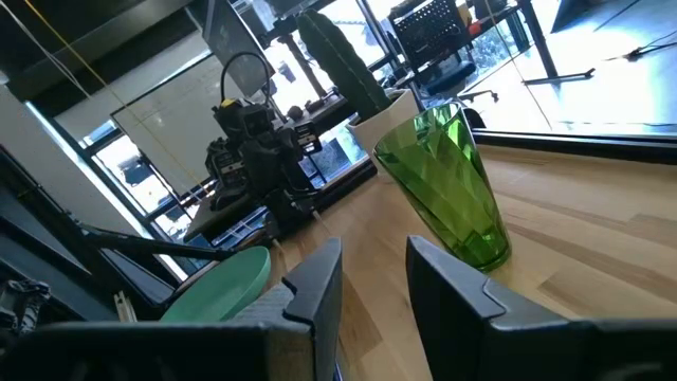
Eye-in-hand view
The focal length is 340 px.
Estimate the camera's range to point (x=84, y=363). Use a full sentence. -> Point (x=84, y=363) has a depth from the camera of 4 centimeters.
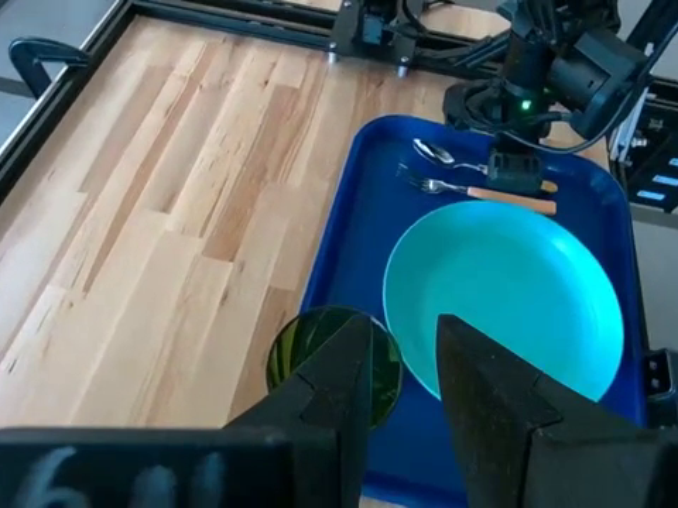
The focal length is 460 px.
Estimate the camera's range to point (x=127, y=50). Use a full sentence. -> Point (x=127, y=50) has a depth from the camera of 68 centimeters.
